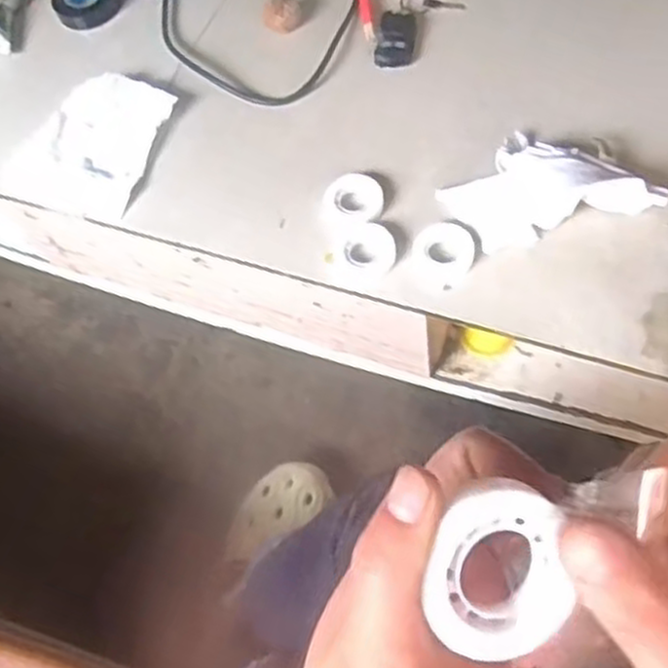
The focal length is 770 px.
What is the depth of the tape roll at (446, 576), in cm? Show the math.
Edges: (499, 478), (499, 662)
Physical size ≈ 5.4 cm
Size in pixels = 662 - 478 = 184 px
Depth = focal length × physical size / size in pixels = 770 × 5.4 / 184 = 22.6 cm
